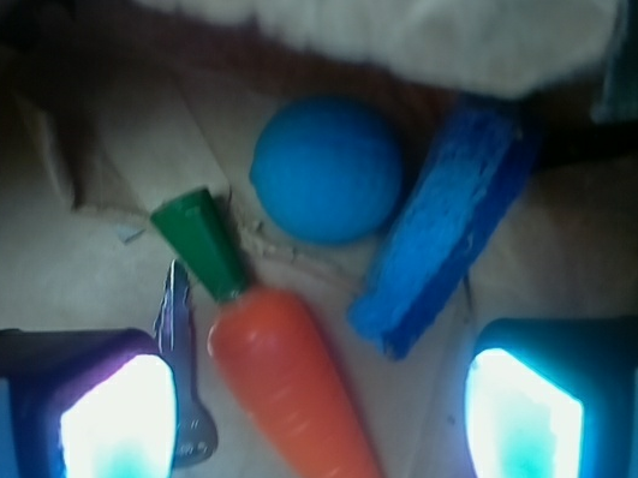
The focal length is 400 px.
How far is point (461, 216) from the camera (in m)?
0.10
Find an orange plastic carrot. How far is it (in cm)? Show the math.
Position in the image: (272, 358)
Edges: (254, 423), (341, 381)
Span in pixels = √((341 - 254)² + (423 - 381)²) = 97 px
Actual span ≈ 2.7 cm
Distance from the camera = focal length × actual span / span in pixels = 400 × 2.7 / 97 = 11.1 cm
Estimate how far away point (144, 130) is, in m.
0.13
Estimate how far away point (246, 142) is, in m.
0.13
